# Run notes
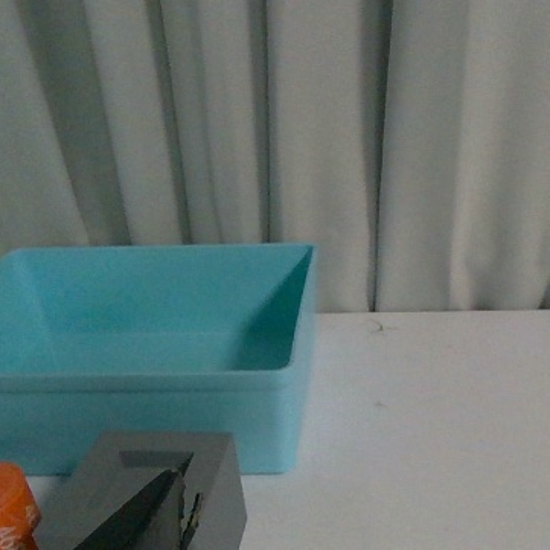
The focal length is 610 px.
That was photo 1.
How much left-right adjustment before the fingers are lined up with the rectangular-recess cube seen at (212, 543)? Left by 0.093 meters.
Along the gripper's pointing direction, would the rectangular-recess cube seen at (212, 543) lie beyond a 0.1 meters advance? Yep.
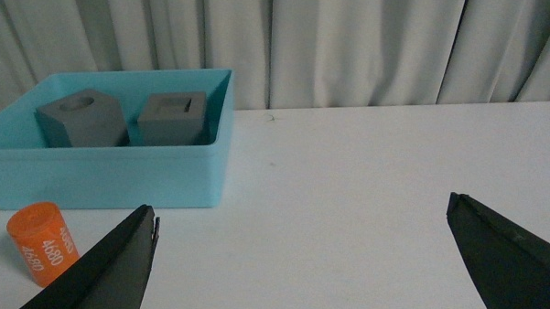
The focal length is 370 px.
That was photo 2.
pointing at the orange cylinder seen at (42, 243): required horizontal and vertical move Left by 0.214 meters, down by 0.201 meters.
